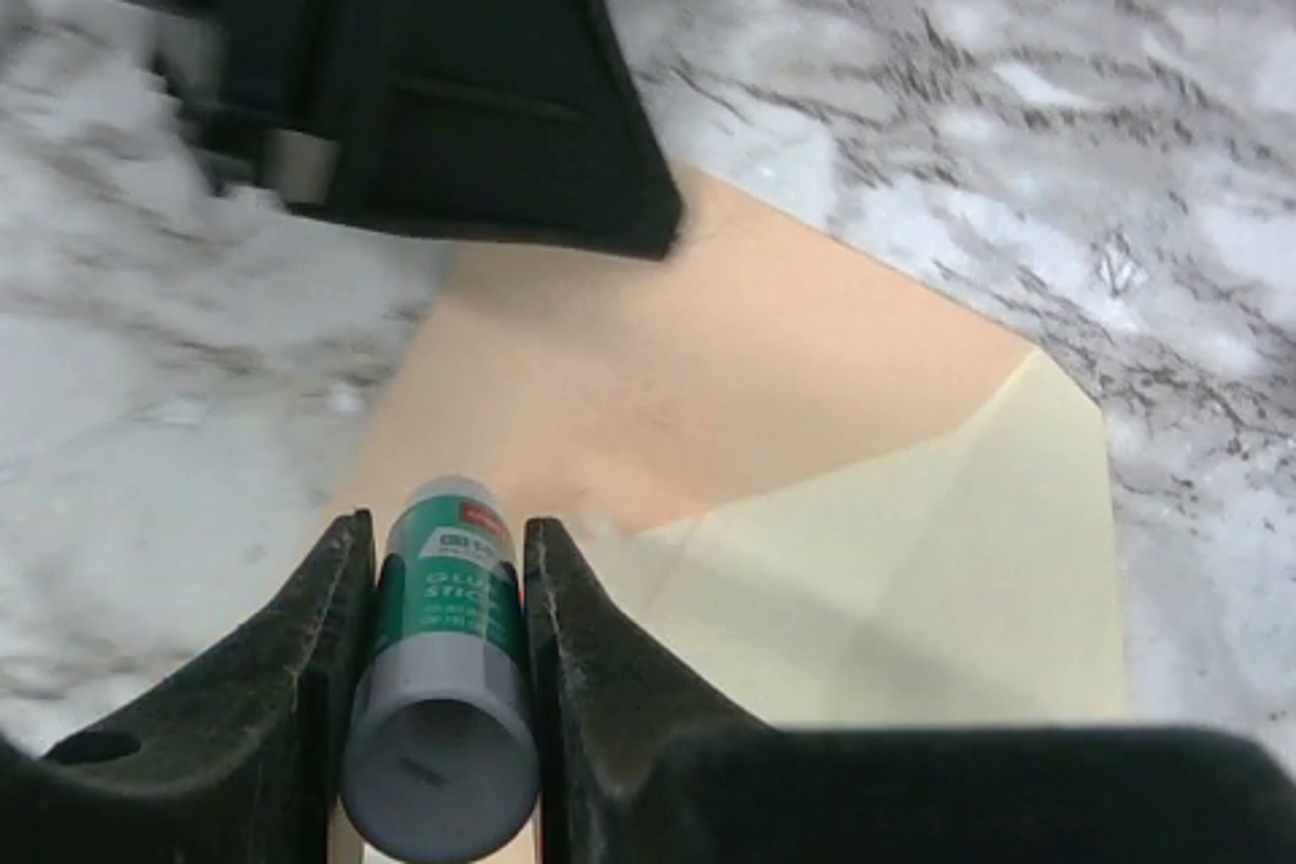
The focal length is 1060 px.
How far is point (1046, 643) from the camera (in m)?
0.212
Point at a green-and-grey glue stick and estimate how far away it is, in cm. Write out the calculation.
Location: (444, 654)
Endpoints: (363, 672), (527, 672)
Span in pixels = 527 - 363 = 164 px
Actual span ~ 1.7 cm
Distance from the camera = focal length * actual span / span in pixels = 1060 * 1.7 / 164 = 11.0 cm
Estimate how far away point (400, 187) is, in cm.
17.3
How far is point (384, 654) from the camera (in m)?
0.110
